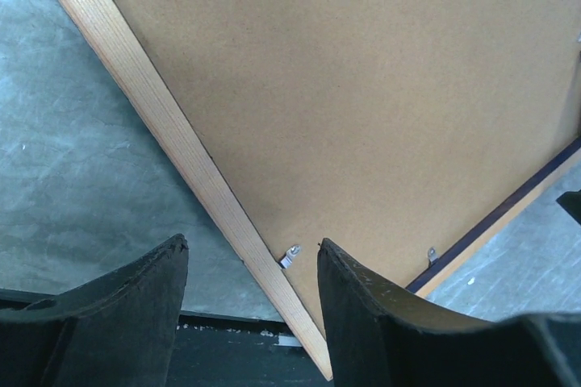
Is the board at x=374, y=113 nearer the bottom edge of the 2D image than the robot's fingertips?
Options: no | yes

no

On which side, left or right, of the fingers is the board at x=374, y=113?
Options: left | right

right

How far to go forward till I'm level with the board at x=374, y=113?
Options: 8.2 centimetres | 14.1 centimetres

8.2 centimetres

